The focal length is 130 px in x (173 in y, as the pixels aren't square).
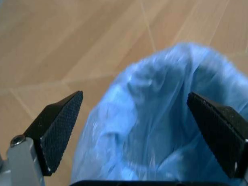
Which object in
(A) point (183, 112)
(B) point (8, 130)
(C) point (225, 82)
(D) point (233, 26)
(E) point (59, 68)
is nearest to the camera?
(C) point (225, 82)

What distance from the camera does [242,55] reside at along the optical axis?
0.571 metres

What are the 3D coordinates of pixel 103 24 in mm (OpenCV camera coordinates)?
(-104, -262, 671)

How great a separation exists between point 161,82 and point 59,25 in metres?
0.633

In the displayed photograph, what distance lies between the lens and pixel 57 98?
50.4 cm

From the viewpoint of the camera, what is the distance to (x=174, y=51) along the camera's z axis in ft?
0.777

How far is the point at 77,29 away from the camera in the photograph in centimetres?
66.1

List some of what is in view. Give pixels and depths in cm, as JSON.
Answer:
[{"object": "trash bin", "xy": [170, 118], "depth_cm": 30.8}]

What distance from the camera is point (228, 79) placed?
0.213 meters

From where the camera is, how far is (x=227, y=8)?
0.702 meters

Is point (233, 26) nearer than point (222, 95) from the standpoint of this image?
No

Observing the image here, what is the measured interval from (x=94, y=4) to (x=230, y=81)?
28.45 inches

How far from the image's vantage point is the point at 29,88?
0.526 m

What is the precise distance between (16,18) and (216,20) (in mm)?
1053

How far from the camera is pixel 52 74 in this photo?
551mm

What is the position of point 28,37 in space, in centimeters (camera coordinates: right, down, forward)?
(-47.1, -20.4, 64.6)

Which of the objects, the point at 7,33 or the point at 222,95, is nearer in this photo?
the point at 222,95

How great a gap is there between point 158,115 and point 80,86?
34.3cm
